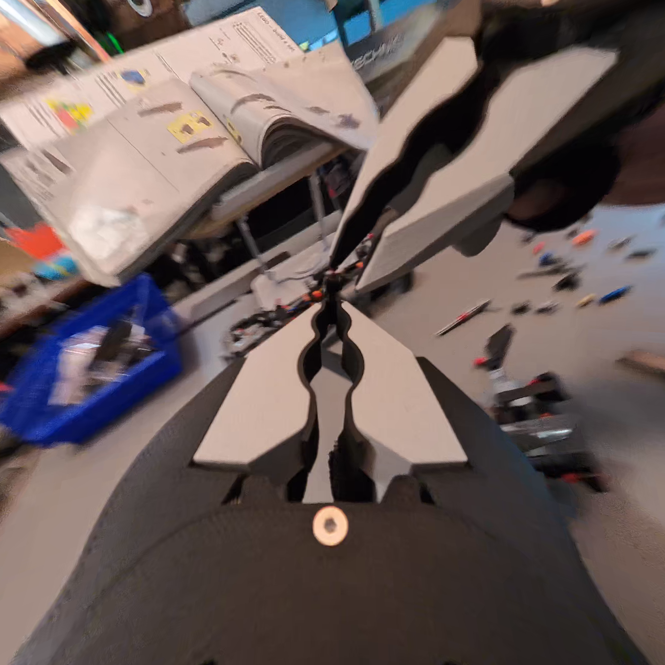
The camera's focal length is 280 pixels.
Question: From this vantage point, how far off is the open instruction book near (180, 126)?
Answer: 36.6 centimetres

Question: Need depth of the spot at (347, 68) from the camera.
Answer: 46.9 centimetres

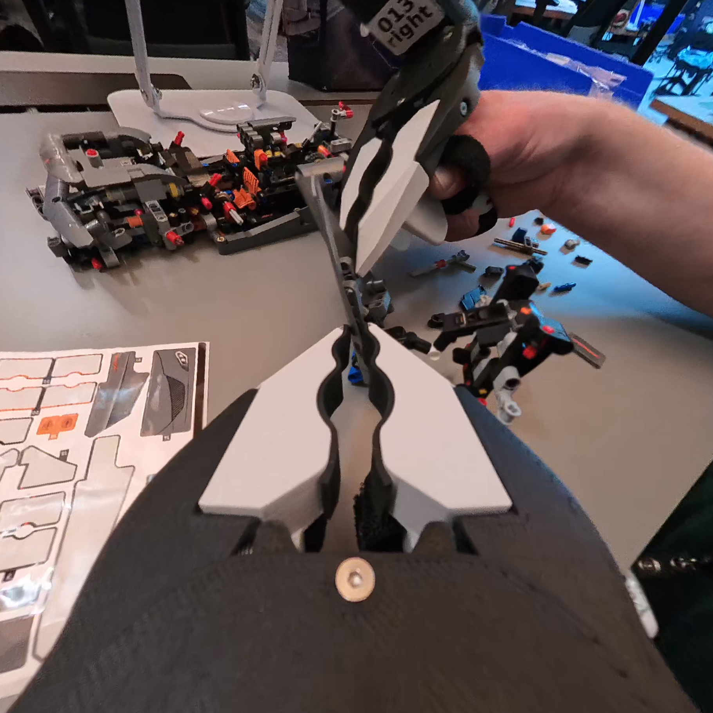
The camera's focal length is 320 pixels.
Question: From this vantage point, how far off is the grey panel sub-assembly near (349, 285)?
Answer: 16.2 centimetres

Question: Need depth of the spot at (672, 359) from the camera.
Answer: 26.5 centimetres

